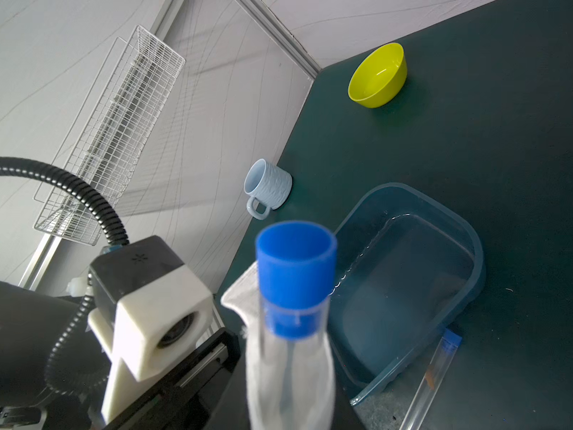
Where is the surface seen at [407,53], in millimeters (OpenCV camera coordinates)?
(244, -307, 491)

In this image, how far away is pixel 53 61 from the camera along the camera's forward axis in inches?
18.02

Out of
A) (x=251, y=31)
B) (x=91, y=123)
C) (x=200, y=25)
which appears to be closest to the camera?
(x=91, y=123)

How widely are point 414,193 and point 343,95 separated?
0.389 metres

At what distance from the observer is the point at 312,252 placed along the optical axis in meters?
0.063

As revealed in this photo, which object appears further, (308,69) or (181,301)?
(308,69)

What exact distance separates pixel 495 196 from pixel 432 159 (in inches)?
3.87

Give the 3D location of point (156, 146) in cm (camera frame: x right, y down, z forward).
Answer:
(-32.2, -15.8, 58.3)

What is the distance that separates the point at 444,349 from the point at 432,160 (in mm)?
237

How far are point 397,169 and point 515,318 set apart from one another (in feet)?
0.764

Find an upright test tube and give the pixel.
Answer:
(296,283)

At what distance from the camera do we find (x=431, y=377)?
0.267 metres

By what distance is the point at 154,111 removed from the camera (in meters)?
0.545

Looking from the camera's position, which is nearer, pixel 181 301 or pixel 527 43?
pixel 181 301

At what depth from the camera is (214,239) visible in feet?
2.272

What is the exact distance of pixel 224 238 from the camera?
70.6cm

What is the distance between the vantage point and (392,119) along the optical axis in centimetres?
45.0

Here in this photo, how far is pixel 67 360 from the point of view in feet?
0.461
